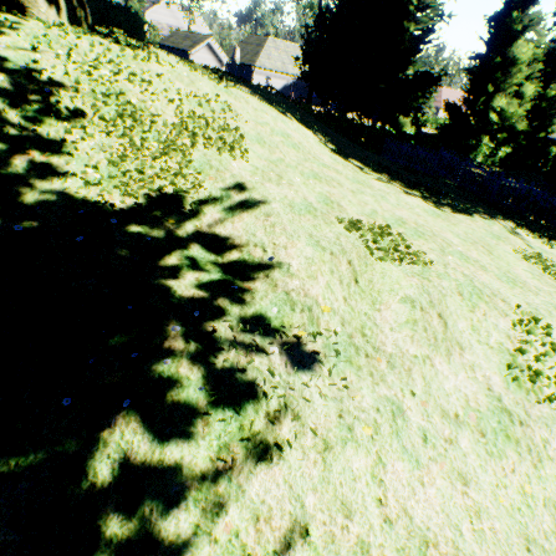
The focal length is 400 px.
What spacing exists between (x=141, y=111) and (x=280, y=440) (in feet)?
20.6

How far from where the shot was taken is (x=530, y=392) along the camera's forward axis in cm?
481

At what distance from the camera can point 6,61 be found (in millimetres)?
6968

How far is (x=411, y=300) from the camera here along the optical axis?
523 centimetres

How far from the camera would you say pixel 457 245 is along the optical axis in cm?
742

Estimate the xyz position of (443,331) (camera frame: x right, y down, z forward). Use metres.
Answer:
(2.17, 0.70, 5.09)

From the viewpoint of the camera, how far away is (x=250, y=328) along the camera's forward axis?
4.50 metres

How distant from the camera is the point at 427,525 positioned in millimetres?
3608

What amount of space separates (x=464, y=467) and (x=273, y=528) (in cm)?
213

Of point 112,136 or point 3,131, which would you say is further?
point 112,136

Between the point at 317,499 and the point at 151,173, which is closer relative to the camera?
the point at 317,499

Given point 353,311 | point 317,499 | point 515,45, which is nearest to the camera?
point 317,499

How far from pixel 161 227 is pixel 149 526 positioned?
11.9 ft

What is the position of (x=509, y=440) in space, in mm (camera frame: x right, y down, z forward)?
(2613, 1836, 4347)

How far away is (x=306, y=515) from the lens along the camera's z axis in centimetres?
338

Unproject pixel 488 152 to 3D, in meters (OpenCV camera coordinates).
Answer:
(18.97, -11.32, 34.93)

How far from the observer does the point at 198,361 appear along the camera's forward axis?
4048 mm

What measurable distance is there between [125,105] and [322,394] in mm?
6155

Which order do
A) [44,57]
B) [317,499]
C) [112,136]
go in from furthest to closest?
[44,57] → [112,136] → [317,499]

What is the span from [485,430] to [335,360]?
188cm

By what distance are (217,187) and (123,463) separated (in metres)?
4.38

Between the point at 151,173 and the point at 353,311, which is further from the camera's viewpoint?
the point at 151,173

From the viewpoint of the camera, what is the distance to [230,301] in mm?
4714
